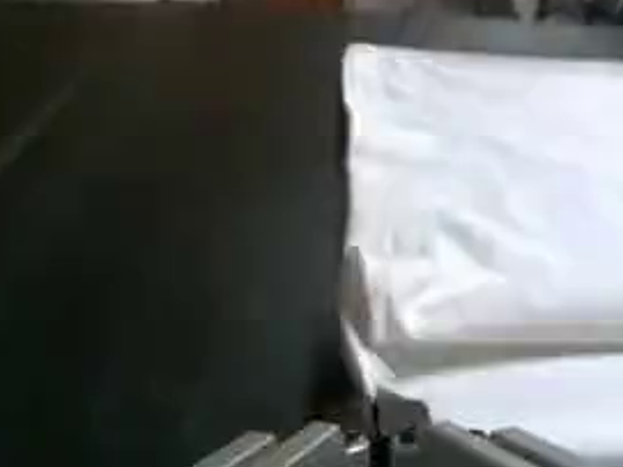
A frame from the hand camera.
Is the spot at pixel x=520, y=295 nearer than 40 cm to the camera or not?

yes

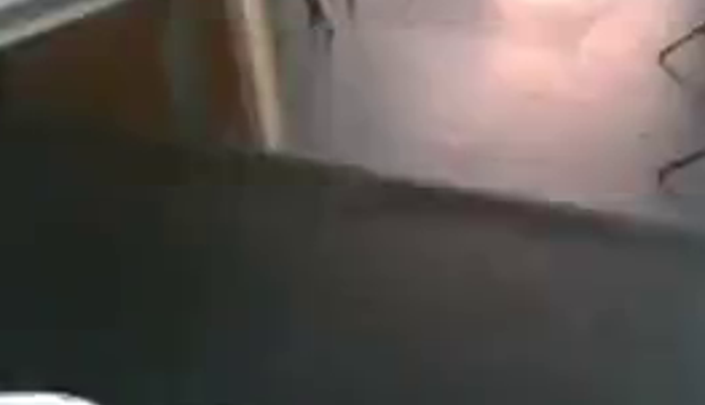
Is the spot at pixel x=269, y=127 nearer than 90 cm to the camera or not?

no

